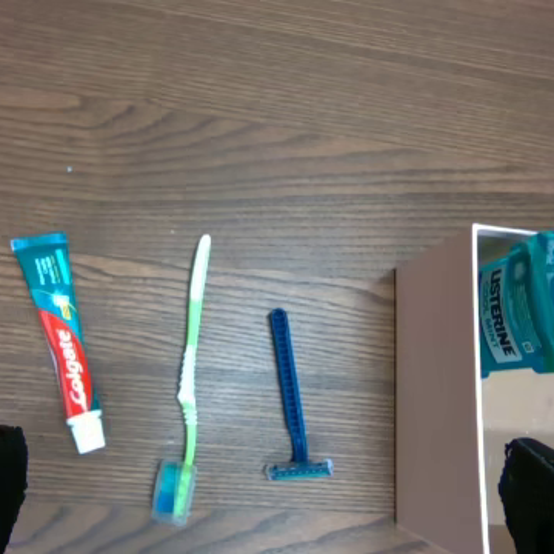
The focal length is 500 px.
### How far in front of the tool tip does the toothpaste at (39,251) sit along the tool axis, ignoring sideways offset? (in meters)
0.230

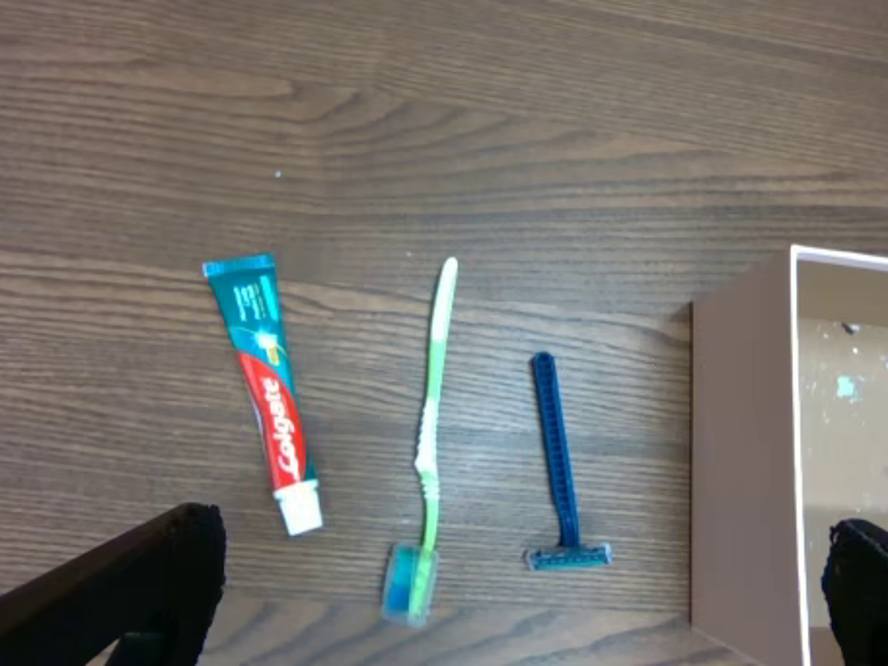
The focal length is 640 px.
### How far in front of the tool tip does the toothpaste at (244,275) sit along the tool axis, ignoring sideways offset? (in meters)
0.232

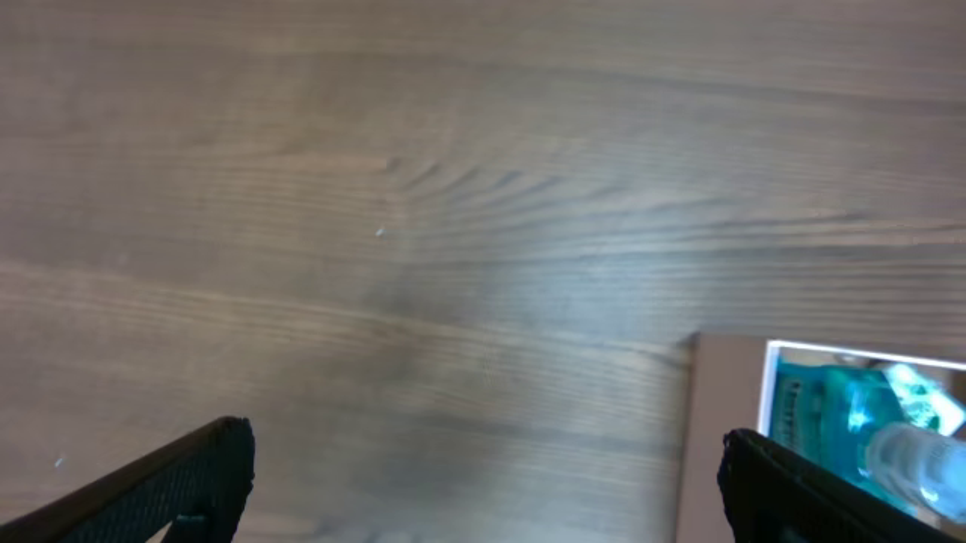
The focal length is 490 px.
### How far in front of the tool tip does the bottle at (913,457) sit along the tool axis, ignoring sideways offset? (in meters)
0.071

